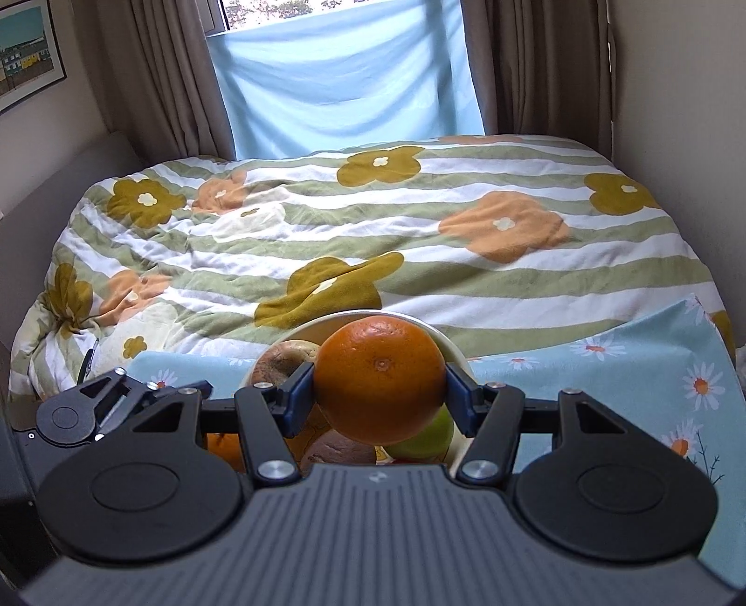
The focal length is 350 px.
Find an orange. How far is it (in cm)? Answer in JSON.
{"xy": [379, 373], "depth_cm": 11.6}
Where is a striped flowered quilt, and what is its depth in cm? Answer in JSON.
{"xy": [511, 243], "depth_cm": 66.7}
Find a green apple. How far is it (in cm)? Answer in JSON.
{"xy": [431, 443], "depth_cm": 20.9}
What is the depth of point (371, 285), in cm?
63.4
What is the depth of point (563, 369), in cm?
27.1
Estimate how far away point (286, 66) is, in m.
1.238
